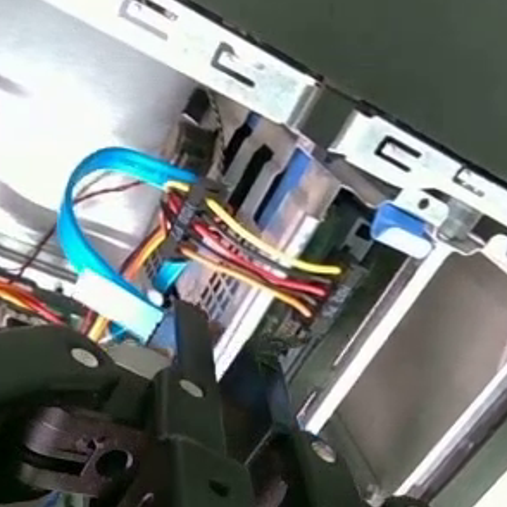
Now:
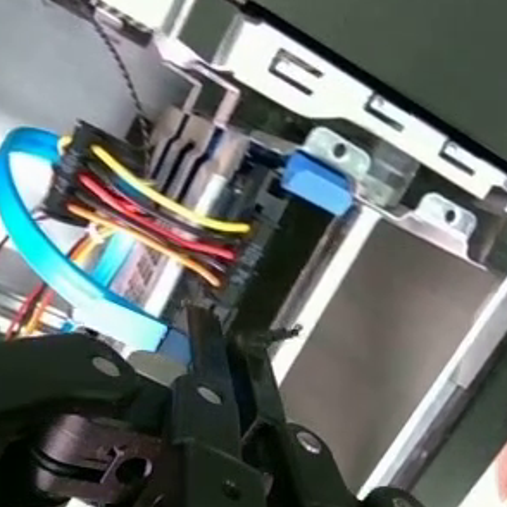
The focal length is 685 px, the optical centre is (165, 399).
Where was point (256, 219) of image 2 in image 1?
[343, 261]
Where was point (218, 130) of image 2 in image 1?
[300, 151]
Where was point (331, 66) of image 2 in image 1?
[430, 148]
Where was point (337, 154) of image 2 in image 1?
[421, 206]
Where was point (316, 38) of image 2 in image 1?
[419, 130]
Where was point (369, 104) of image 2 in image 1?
[457, 176]
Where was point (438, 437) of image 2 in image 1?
[484, 432]
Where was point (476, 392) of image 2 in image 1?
out of view
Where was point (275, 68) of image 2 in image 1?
[380, 151]
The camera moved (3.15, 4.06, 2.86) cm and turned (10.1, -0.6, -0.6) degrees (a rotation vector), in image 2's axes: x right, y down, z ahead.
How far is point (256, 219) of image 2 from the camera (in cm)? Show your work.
Match in image 1: (343, 261)
Lens distortion: small
With the camera's turn undone = (343, 261) rotated by (-10.1, 0.6, 0.6) degrees = (348, 385)
Parallax in y = 385 - 219 = 166 px
Pixels from centre = 385 - 399 = -14 px
Depth = (focal length × move down - pixels from centre × move ahead) / parallax = (685 × 4.06 - (-14) × 2.86) / 166 = (2781.1 - (-40.04)) / 166 = 2821.14 / 166 = 17.0 cm
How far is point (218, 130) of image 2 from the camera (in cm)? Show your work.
Match in image 1: (300, 151)
Lens distortion: small
With the camera's turn undone = (300, 151) rotated by (-10.1, 0.6, 0.6) degrees = (303, 282)
Parallax in y = 282 - 130 = 152 px
Pixels from centre = 282 - 399 = -117 px
Depth = (focal length × move down - pixels from centre × move ahead) / parallax = (685 × 4.06 - (-117) × 2.86) / 152 = (2781.1 - (-334.62)) / 152 = 3115.72 / 152 = 20.5 cm
